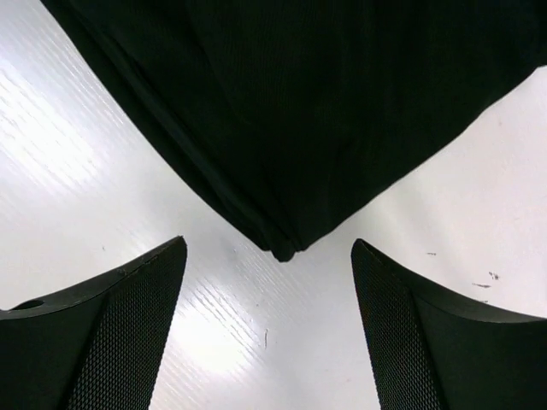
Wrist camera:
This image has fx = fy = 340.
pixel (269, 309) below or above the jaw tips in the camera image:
Below.
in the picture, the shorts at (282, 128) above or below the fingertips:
Above.
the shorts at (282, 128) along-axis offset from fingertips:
0.060 m.
